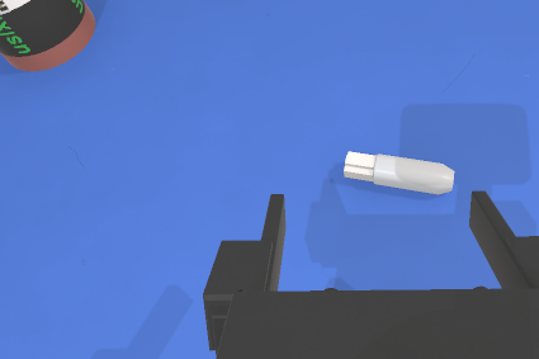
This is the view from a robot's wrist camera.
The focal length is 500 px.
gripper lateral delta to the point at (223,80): 8.1 centimeters to the left.
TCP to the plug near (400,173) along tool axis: 6.5 centimeters.
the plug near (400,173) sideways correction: 1.9 centimeters to the right.
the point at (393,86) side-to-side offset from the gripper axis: 2.2 centimeters to the right.
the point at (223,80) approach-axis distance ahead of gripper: 14.1 centimeters.
